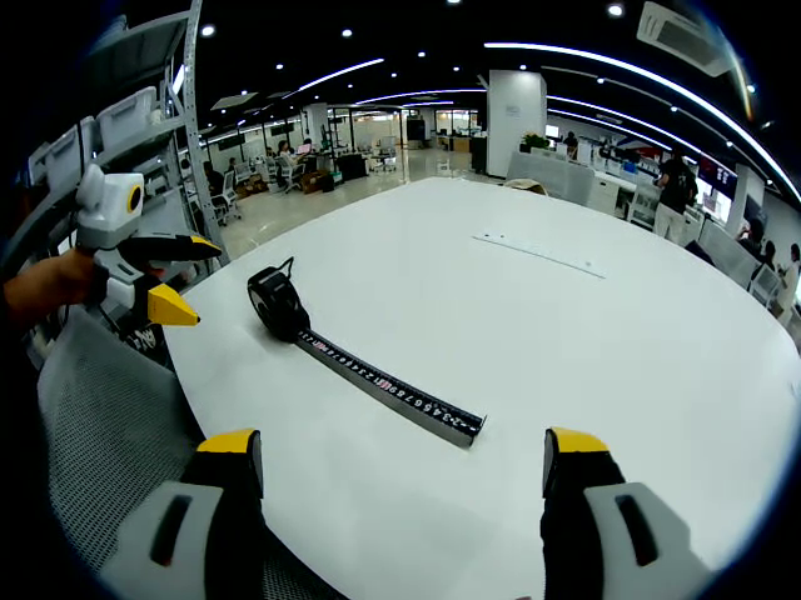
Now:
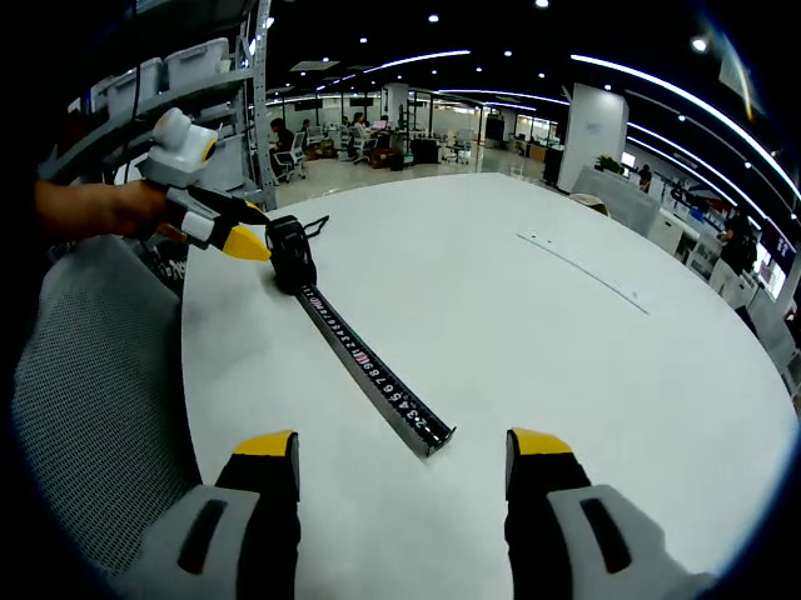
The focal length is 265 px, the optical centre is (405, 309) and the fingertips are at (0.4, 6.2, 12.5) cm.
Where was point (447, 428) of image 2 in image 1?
[479, 418]
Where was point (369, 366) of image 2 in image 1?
[394, 389]
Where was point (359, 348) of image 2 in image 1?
[378, 376]
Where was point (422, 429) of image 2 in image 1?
[459, 426]
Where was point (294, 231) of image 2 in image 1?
[281, 282]
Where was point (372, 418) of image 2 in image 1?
[412, 431]
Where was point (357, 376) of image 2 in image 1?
[386, 401]
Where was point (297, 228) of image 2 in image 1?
[282, 278]
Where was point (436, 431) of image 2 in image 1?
[470, 424]
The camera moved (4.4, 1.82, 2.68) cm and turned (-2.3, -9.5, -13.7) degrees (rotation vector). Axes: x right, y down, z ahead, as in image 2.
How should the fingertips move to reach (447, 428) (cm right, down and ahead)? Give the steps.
Match in image 1: (479, 418)
Lens distortion: small
Without the rotation = (479, 418) rotated by (2.3, 9.5, 13.7) degrees = (498, 431)
Disparity in x = 498 - 447 = 51 px
Pixels from centre = 498 - 405 = 93 px
Depth = (focal length * move right - pixels from centre * move ahead) / disparity = (265 * 4.4 - 93 * 2.68) / 51 = (1166 - 249.24) / 51 = 916.76 / 51 = 18.0 cm
Right of the camera ~ 3.1 cm
Down from the camera ~ 8.8 cm
From the fingertips = (right, down, depth) - fingertips = (3.1, 8.8, 18.0) - (0.4, 6.2, 12.5) = (2.7, 2.6, 5.5) cm
Between the fingers? no
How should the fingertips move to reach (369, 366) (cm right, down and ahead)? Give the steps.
Match in image 1: (394, 389)
Lens distortion: small
Without the rotation = (394, 389) rotated by (2.3, 9.5, 13.7) degrees = (420, 378)
Disparity in x = 420 - 369 = 51 px
Pixels from centre = 420 - 405 = 15 px
Depth = (focal length * move right - pixels from centre * move ahead) / disparity = (265 * 4.4 - 15 * 2.68) / 51 = (1166 - 40.2) / 51 = 1125.8 / 51 = 22.1 cm
Right of the camera = (x - centre x) * depth / focal length = (369 - 405) * 22.1 / 265 = -3.0 cm
Down from the camera = (y - centre y) * depth / focal length = (366 - 309) * 22.1 / 265 = 4.8 cm
From the fingertips = (right, down, depth) - fingertips = (-3.0, 4.8, 22.1) - (0.4, 6.2, 12.5) = (-3.4, -1.4, 9.6) cm
Between the fingers? no
